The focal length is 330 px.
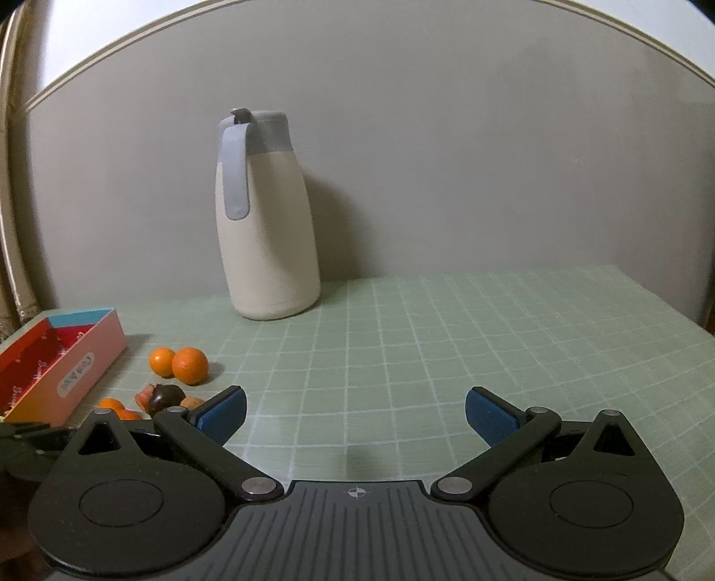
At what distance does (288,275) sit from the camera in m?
0.413

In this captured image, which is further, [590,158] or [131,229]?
[131,229]

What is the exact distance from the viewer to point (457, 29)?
1.277 feet

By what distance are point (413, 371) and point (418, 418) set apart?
64mm

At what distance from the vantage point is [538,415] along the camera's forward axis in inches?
3.29

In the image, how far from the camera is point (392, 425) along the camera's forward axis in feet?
0.805

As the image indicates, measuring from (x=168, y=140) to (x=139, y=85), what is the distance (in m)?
0.147

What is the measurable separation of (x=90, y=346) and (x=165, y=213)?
12.45 inches

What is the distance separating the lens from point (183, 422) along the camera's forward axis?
8.1 cm

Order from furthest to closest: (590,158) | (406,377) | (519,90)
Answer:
1. (590,158)
2. (519,90)
3. (406,377)

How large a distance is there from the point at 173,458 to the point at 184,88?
611mm

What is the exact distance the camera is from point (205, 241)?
0.549m

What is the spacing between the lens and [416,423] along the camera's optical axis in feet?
0.802

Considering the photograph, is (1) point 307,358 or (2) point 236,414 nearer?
(2) point 236,414

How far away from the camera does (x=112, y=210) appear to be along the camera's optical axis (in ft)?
1.711

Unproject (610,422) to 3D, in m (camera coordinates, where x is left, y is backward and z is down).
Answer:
(-0.070, -0.069, 0.031)

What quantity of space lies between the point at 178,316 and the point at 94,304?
35.6cm

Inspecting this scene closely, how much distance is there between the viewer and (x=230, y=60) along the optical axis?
0.419m

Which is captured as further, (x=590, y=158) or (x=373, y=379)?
(x=590, y=158)

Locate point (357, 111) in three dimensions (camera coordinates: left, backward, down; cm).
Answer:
(-0.3, -46.0, -30.8)

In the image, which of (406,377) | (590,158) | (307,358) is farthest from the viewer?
(590,158)

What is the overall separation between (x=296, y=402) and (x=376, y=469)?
0.100 metres

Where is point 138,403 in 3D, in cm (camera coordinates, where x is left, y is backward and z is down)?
(20.7, -26.3, 9.0)
